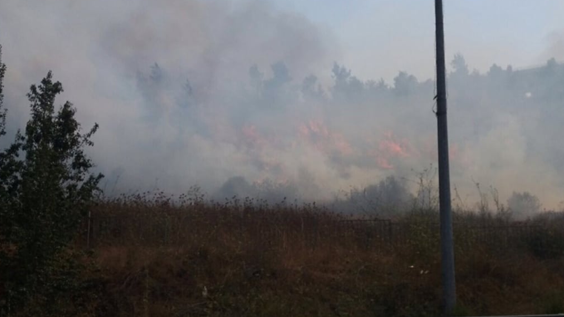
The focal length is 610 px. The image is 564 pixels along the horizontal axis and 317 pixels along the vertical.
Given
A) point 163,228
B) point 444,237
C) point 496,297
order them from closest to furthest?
point 444,237
point 496,297
point 163,228

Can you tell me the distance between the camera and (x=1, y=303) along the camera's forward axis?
41.2ft

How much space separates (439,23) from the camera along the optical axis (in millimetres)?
12273

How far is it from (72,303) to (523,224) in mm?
13011

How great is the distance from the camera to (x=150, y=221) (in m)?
18.4

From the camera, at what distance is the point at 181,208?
2026 centimetres

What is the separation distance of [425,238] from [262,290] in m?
4.53

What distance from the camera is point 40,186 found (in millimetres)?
12858

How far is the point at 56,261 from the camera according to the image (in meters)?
13.2

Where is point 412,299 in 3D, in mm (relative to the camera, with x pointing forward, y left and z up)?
(13777, -2963, -3195)

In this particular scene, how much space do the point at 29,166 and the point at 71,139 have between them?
5.31ft

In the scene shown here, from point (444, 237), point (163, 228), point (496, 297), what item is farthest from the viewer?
point (163, 228)

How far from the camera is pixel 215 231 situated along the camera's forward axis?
58.7ft

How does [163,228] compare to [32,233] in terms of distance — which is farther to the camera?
[163,228]

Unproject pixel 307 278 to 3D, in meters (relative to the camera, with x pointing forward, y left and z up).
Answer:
(15.19, -0.64, -2.98)

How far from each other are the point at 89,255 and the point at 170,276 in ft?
6.53

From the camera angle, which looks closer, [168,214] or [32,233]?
[32,233]

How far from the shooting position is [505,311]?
1326 cm

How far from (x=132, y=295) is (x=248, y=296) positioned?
2.72 m

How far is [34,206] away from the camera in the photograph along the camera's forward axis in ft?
41.8

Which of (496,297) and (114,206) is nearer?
(496,297)

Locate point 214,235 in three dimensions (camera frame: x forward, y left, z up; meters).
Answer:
(17.52, 1.94, -2.20)

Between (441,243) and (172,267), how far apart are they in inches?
273
